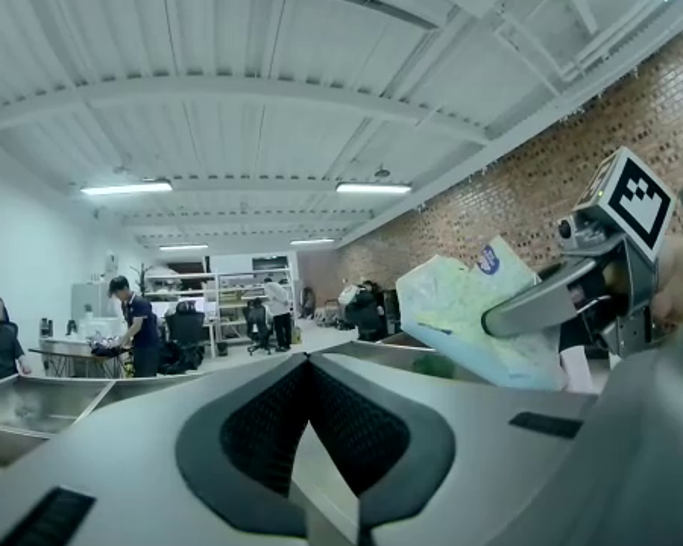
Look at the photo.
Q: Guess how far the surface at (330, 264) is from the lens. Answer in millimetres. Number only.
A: 5899
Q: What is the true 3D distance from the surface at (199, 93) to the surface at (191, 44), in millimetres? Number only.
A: 363
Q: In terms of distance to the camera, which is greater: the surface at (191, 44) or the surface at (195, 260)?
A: surface at (195, 260)
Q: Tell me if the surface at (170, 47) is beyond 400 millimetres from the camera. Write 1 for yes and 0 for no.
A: 1
